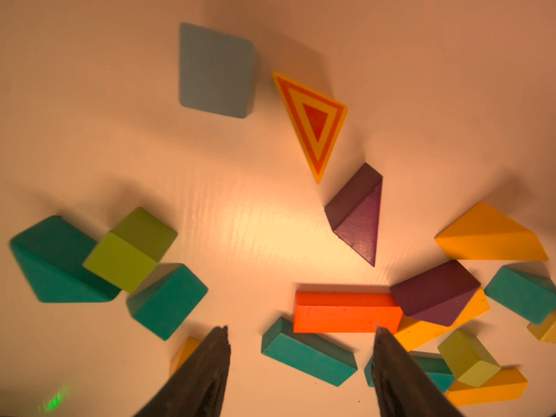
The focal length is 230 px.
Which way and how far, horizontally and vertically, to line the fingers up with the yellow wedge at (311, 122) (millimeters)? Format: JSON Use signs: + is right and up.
{"right_mm": 5, "up_mm": 72}

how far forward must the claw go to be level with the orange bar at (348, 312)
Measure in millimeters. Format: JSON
{"result_mm": 68}

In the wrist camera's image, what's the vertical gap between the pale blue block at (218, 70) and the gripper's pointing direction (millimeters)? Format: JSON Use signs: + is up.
{"up_mm": 92}

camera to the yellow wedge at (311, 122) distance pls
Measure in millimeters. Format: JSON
{"result_mm": 113}

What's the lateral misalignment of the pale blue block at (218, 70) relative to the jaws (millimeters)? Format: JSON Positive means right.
{"right_mm": -35}

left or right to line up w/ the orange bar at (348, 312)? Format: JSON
{"result": "right"}

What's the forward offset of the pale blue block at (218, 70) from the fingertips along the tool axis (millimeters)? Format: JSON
{"result_mm": 51}

